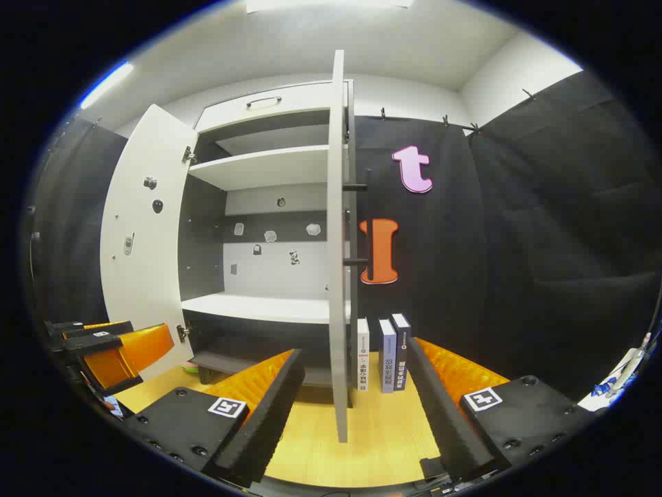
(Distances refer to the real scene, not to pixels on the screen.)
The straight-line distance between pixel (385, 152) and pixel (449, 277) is 75.6 cm.
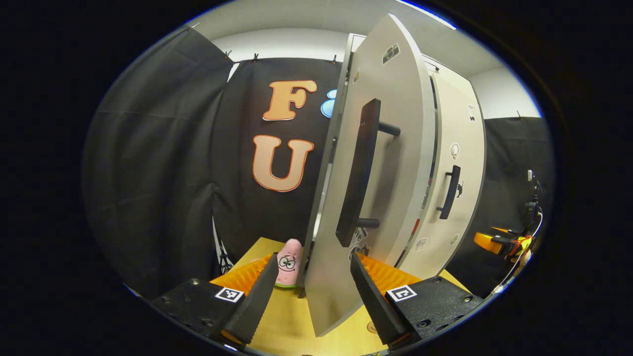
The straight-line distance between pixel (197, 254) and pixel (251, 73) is 123.3 cm.
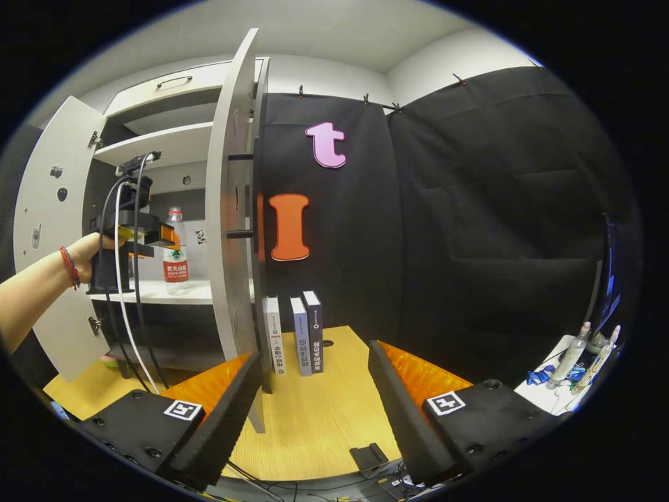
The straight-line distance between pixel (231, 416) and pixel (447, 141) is 116.2 cm.
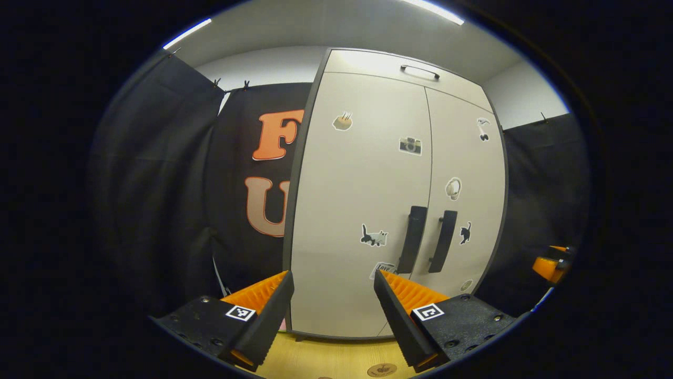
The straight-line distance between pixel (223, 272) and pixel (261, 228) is 41.2 cm.
